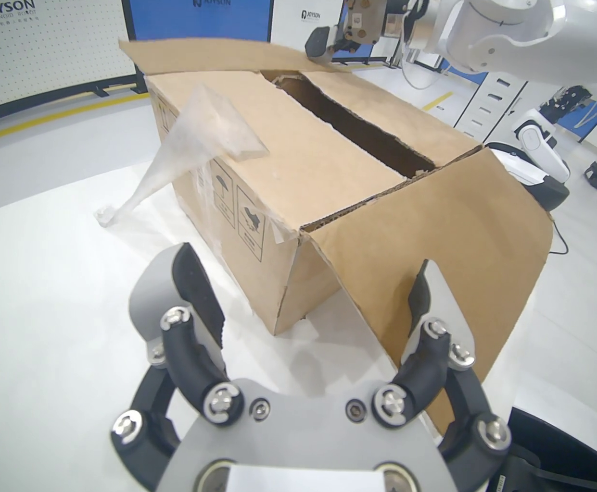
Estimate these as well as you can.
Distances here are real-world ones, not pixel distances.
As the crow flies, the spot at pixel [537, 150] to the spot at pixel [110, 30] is 3.1 meters.
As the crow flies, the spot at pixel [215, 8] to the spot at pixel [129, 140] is 1.5 meters.
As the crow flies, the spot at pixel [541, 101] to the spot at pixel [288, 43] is 2.7 meters.
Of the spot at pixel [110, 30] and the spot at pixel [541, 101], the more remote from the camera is the spot at pixel [541, 101].
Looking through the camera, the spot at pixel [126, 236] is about 0.3 meters away.
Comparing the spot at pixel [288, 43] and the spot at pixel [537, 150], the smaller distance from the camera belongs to the spot at pixel [537, 150].
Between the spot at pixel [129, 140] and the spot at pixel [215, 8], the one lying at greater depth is the spot at pixel [215, 8].
